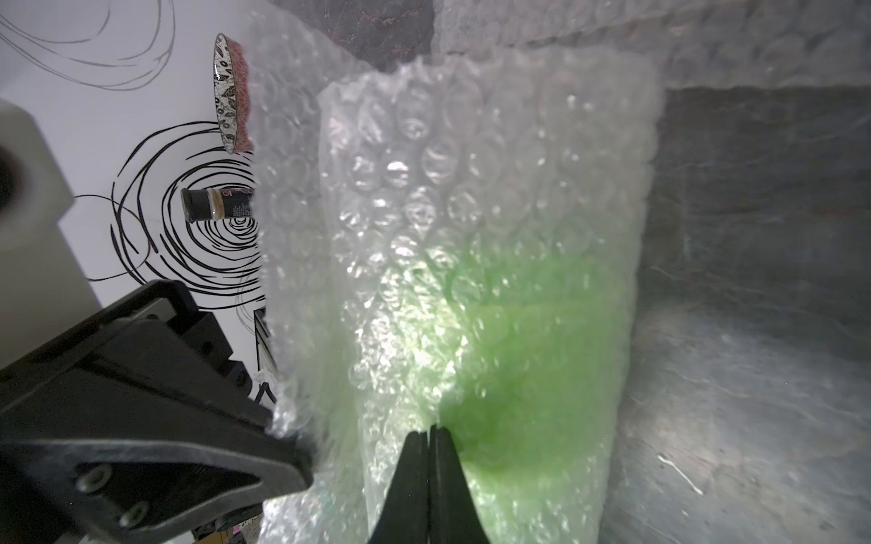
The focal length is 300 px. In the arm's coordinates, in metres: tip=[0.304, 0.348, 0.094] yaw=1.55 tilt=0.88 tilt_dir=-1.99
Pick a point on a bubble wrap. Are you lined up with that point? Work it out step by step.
Bubble wrap: pixel (715, 42)
Going straight down, the gripper lands at: (555, 362)
Offset right in the picture: about 0.046 m
Offset up in the picture: about 0.116 m
Picture right, in the arm's axes = (cos(yaw), sin(yaw)) = (cos(1.55), sin(1.55)) = (0.021, 1.000)
Picture up, in the arm's axes = (-sin(yaw), cos(yaw)) = (-1.000, 0.021)
Move = offset right * picture right + offset up * picture up = 0.046 * (0.021, 1.000) + 0.116 * (-1.000, 0.021) = (-0.115, 0.048) m
New position = tip + move = (0.304, 0.348) + (-0.115, 0.048) = (0.189, 0.396) m
Distance to move = sqrt((-0.115)^2 + 0.048^2) = 0.125 m
Lined up (within 0.02 m)? 0.125 >= 0.02, so no
